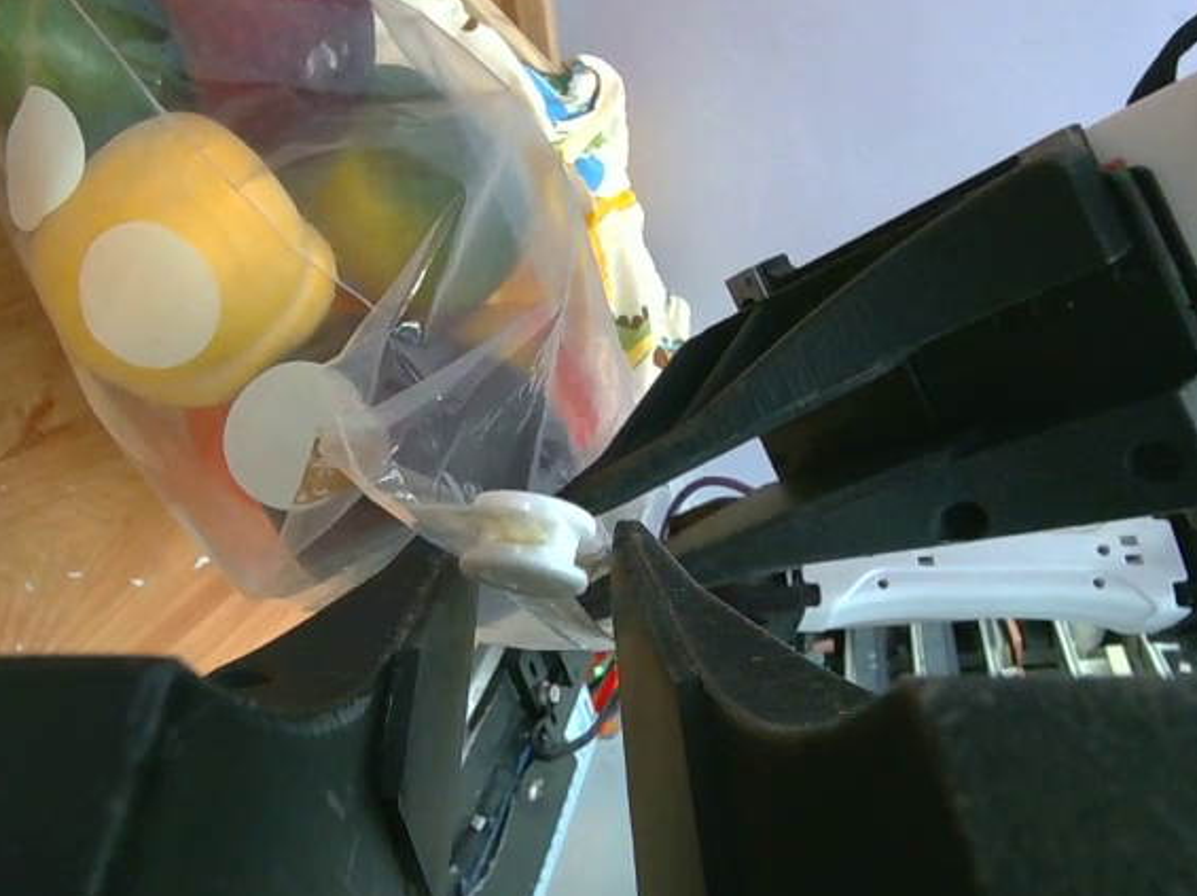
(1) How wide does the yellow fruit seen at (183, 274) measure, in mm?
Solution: approx. 60 millimetres
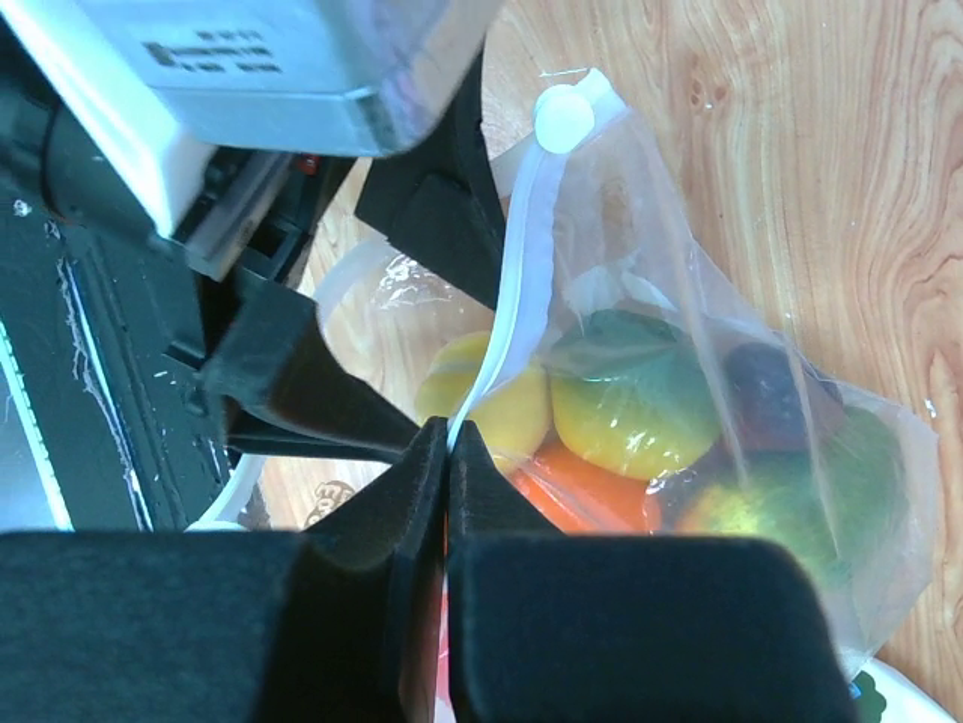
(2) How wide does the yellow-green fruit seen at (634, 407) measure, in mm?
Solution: approx. 68 millimetres
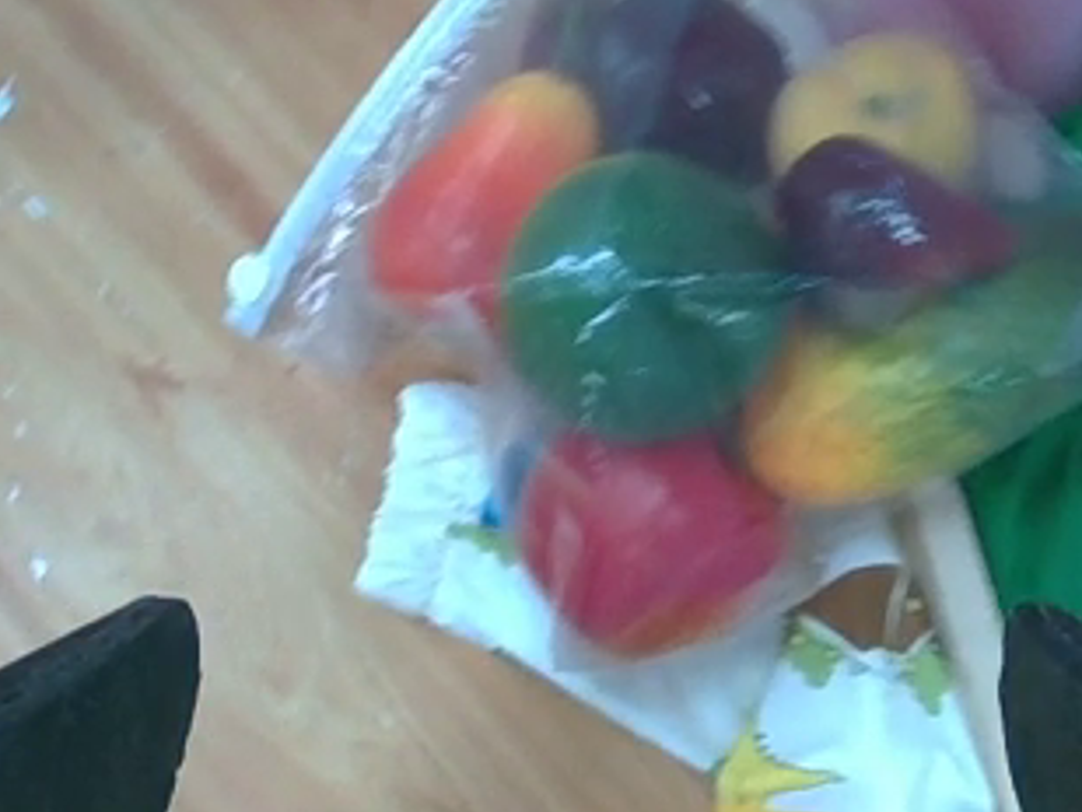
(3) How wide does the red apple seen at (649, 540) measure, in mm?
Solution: approx. 72 millimetres
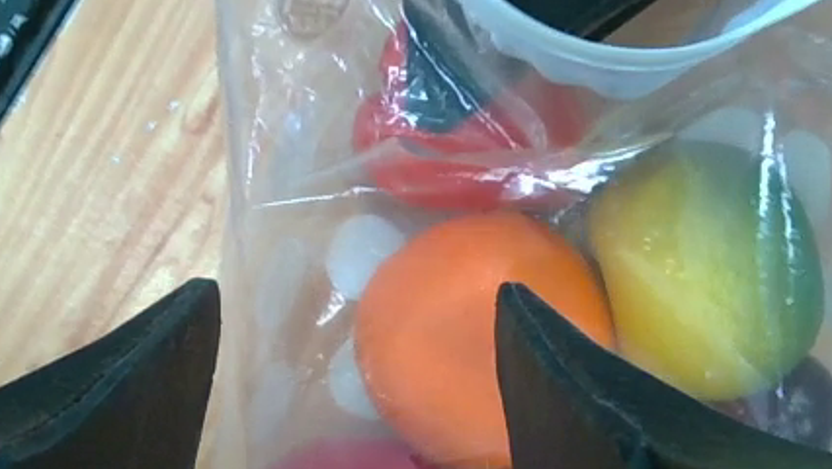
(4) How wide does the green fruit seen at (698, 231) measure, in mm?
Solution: approx. 59 millimetres
